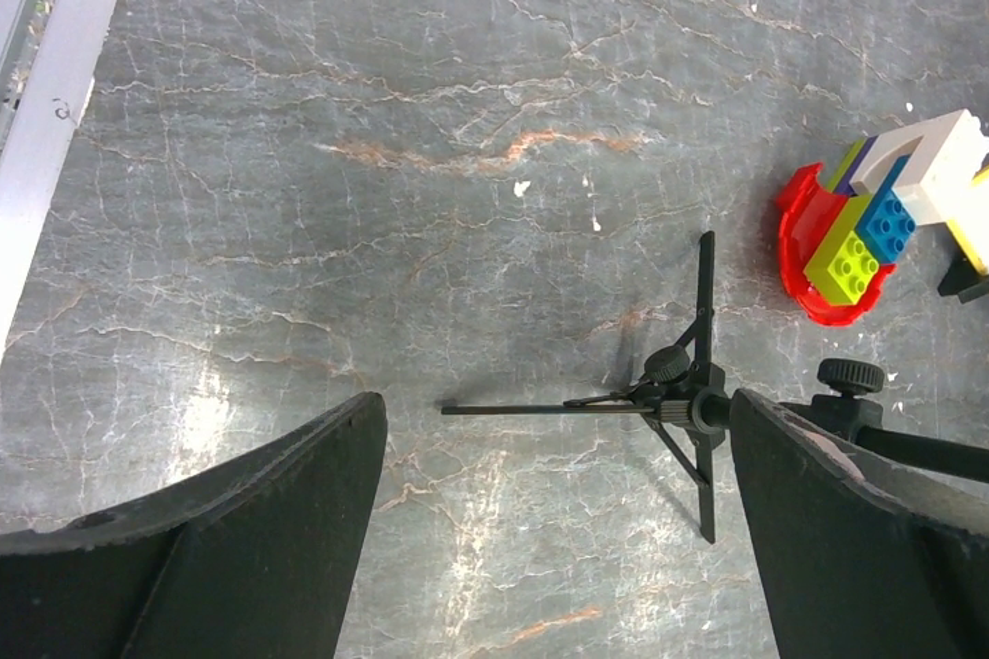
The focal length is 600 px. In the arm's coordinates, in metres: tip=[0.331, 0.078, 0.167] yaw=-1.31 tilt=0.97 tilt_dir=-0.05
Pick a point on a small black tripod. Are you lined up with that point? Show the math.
Small black tripod: at (676, 394)
Where the gripper would land if it went straight down: (427, 377)
Offset right in the picture ≈ 0.104 m
Offset up in the picture ≈ -0.008 m
Picture right, in the arm's axes = (cos(yaw), sin(yaw)) = (cos(-1.31), sin(-1.31)) = (0.258, -0.966)
Picture up, in the arm's axes = (-sin(yaw), cos(yaw)) = (0.966, 0.258)
Move = offset right · picture right + offset up · picture up = 0.104 · (0.258, -0.966) + (-0.008) · (0.966, 0.258) = (0.019, -0.103) m
Goal = tip + move = (0.331, 0.078) + (0.019, -0.103) = (0.350, -0.025) m
Distance to move = √(0.019² + (-0.103)²) = 0.105 m
Lined up (within 0.02 m)? 0.105 ≥ 0.02, so no
